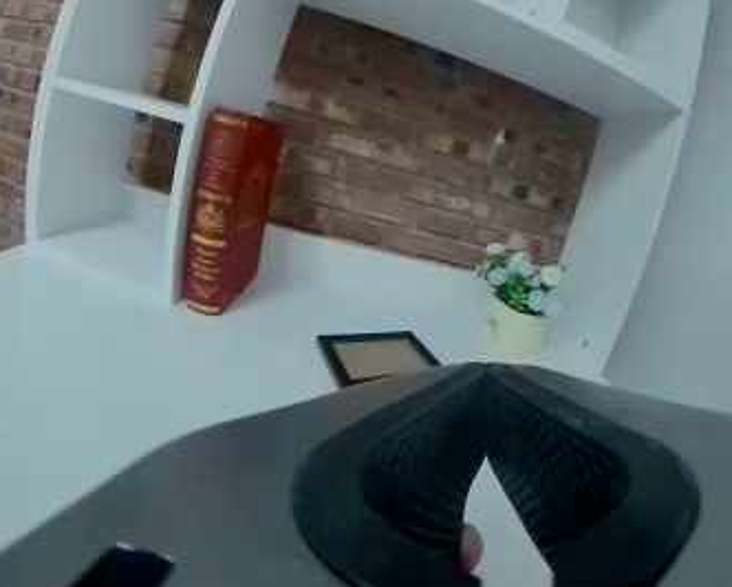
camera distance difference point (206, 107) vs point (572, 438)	32 centimetres
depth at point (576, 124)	60 centimetres
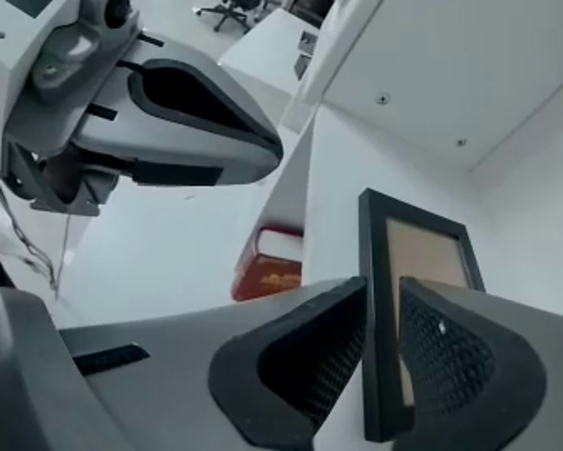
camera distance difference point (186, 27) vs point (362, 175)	223 centimetres
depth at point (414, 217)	18 centimetres
